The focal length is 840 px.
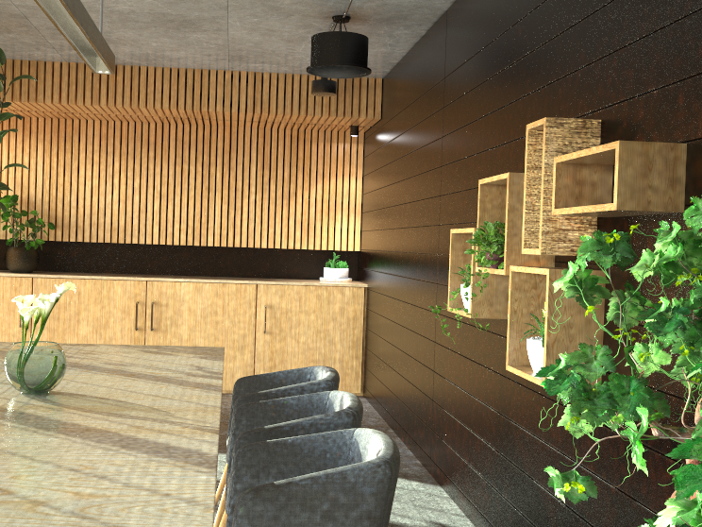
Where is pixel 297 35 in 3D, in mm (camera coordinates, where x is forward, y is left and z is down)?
(7175, 460, -1962)

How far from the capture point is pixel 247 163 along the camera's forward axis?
988cm

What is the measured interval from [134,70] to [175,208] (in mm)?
1823

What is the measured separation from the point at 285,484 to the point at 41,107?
22.9 feet

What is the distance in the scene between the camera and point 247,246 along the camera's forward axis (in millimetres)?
10100

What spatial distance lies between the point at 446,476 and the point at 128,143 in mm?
5770

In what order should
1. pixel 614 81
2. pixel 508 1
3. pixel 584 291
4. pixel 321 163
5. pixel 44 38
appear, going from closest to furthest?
1. pixel 584 291
2. pixel 614 81
3. pixel 508 1
4. pixel 44 38
5. pixel 321 163

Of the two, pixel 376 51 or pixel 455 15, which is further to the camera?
pixel 376 51

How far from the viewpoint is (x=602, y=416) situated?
6.22ft

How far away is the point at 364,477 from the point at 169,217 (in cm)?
720

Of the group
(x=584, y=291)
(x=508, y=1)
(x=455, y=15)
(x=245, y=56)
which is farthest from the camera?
(x=245, y=56)

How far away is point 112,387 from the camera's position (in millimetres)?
4254

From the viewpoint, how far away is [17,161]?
9501mm

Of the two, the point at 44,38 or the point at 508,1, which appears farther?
the point at 44,38

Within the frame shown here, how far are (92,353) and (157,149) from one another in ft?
15.5

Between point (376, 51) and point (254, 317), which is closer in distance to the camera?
point (376, 51)

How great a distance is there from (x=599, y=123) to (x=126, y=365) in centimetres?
305

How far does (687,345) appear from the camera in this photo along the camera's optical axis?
211 cm

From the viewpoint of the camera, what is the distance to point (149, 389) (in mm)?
4246

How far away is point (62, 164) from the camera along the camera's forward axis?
957cm

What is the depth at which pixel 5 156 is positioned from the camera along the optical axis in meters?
9.48

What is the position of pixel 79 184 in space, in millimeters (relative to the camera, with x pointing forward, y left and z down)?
(9605, 3168, -921)

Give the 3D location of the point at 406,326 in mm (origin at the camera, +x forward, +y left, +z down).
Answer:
(7382, -481, 550)
